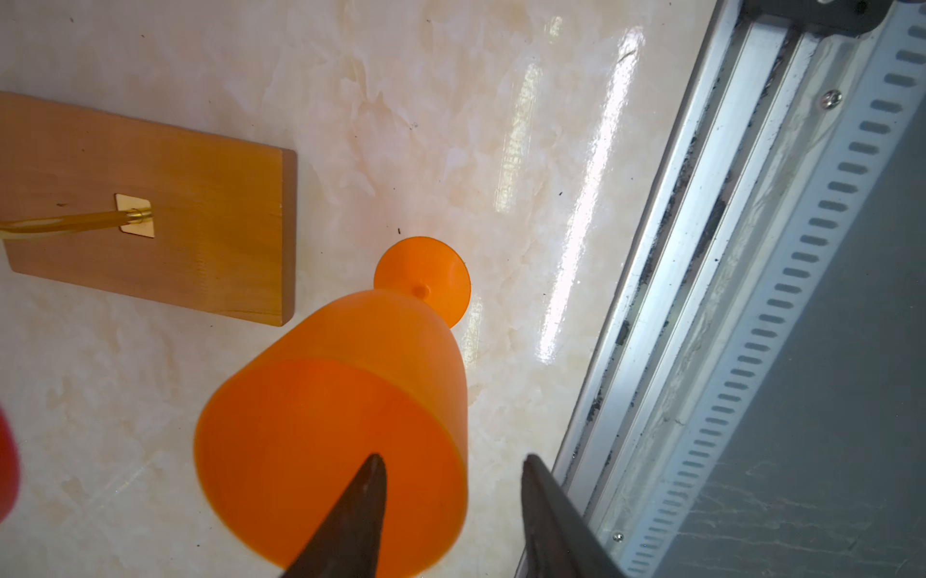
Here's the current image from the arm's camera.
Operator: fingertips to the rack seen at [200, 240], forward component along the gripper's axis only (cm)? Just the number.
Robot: 16.0
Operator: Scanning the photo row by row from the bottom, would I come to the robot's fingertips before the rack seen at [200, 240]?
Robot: yes
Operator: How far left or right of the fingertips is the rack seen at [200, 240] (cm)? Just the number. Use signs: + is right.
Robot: -17.4
